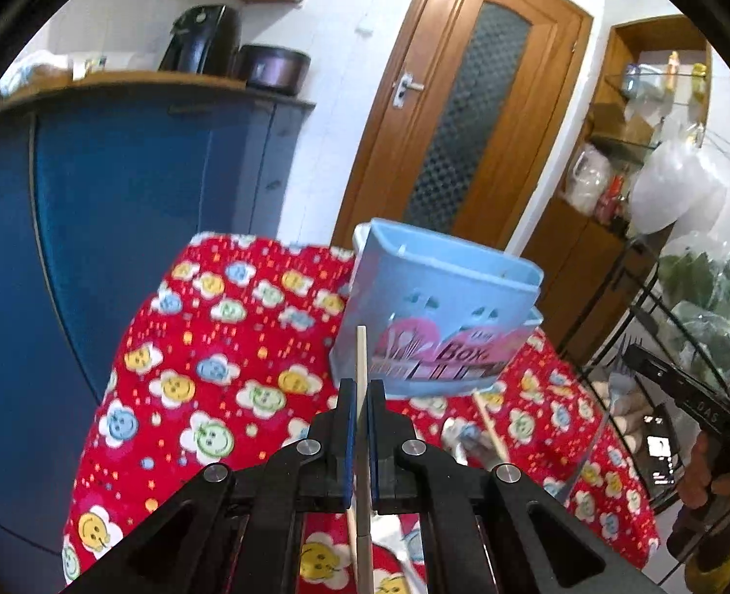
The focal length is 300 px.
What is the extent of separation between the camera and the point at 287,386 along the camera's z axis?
0.247m

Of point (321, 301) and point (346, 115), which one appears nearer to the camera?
point (321, 301)

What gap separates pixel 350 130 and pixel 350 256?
1.061m

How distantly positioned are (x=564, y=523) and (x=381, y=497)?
0.047 m

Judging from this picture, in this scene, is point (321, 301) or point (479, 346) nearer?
point (479, 346)

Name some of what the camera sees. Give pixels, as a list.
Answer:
- thin pale wooden chopstick [361, 366]

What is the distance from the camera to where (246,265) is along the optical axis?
1.202ft

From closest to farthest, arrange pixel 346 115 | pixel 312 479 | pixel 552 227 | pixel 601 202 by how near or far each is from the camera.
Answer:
pixel 312 479
pixel 601 202
pixel 552 227
pixel 346 115

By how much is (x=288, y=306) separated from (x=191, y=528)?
0.975 feet

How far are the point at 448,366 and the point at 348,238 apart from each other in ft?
4.275

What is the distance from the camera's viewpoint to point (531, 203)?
1.315 m

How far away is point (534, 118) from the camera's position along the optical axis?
42.67 inches

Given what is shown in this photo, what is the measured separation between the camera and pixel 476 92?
1068mm

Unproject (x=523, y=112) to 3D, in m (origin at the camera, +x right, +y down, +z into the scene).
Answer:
(0.742, -0.877, 1.079)

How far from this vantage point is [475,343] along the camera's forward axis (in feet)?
0.790

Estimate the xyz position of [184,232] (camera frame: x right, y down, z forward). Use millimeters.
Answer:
(-448, -164, 642)

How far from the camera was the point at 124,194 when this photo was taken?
37.8 centimetres

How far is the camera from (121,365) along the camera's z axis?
0.191 meters
